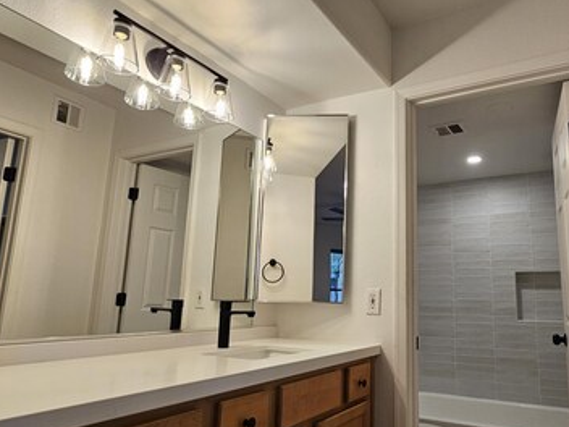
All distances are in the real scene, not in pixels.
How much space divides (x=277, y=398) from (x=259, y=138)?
4.47ft

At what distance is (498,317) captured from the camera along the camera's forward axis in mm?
3628

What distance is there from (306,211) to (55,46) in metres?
1.21

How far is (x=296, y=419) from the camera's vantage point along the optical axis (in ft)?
4.38

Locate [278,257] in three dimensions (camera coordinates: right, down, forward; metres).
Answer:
(-0.02, 0.22, 2.22)

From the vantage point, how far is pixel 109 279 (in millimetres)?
1551

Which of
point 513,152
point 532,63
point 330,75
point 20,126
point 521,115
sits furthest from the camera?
point 513,152

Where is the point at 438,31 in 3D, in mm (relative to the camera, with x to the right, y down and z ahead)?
(748, -874, 2048)

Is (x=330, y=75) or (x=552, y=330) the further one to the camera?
(x=552, y=330)

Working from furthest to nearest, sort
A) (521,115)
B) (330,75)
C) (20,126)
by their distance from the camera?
(521,115) > (330,75) > (20,126)

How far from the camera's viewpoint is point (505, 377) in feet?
11.4

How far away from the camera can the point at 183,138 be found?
187 cm

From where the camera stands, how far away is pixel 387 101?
212 centimetres

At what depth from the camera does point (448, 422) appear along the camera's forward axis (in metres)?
3.11

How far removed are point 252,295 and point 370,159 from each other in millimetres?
869

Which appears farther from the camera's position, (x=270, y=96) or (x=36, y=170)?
(x=270, y=96)

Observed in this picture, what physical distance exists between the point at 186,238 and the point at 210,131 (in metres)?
0.48

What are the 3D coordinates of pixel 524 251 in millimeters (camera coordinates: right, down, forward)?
(2097, 331, 3574)

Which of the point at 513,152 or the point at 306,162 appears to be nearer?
the point at 306,162

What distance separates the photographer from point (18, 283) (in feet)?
4.41

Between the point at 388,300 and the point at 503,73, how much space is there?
1.11 meters

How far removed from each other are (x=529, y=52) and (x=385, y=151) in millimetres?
743

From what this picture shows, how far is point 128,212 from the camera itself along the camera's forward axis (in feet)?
5.34
